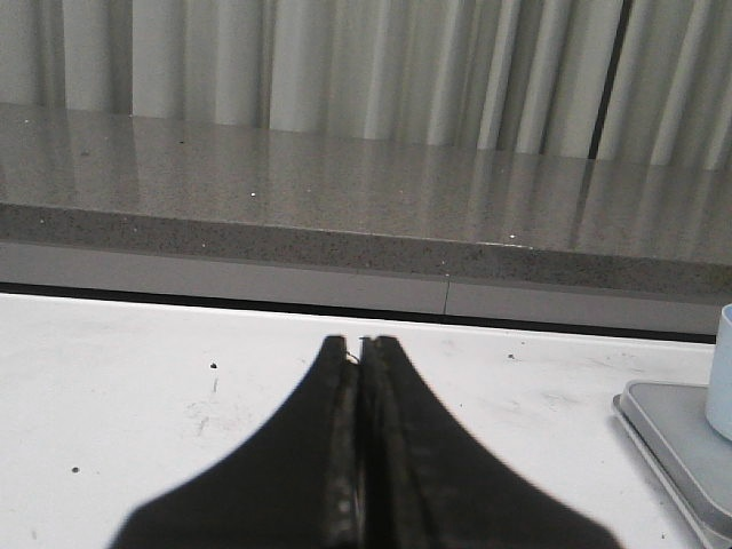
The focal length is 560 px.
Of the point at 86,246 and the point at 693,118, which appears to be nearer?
the point at 86,246

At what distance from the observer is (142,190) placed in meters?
0.632

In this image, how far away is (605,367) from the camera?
21.64 inches

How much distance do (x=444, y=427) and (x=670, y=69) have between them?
1.261 metres

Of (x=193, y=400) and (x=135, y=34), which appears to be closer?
(x=193, y=400)

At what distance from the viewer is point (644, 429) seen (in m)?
0.411

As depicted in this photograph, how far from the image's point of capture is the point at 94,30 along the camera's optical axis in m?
1.021

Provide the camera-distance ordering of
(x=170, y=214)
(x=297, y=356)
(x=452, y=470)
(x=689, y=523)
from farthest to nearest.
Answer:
(x=170, y=214)
(x=297, y=356)
(x=689, y=523)
(x=452, y=470)

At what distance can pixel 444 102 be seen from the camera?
1.026 meters

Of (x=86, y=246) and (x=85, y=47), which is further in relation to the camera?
(x=85, y=47)

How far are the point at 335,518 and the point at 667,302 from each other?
0.637 m

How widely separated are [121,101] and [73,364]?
2.515 ft

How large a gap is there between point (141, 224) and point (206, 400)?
21.2 cm

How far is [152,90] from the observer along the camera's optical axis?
1.055 m

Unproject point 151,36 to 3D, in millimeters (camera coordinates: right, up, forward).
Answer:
(-388, 384, 1019)

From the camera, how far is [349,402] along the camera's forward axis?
0.098 m

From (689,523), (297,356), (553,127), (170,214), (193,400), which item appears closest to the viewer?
(689,523)

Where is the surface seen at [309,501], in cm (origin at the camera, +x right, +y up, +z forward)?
(-0.6, -2.7, 6.1)

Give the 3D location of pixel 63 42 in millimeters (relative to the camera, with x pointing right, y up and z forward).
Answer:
(-553, 375, 1030)

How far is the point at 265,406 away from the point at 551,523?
15.96 inches

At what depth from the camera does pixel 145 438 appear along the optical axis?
0.395 m

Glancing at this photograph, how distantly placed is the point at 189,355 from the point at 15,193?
26.6 cm

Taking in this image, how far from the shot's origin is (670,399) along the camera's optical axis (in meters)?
0.434
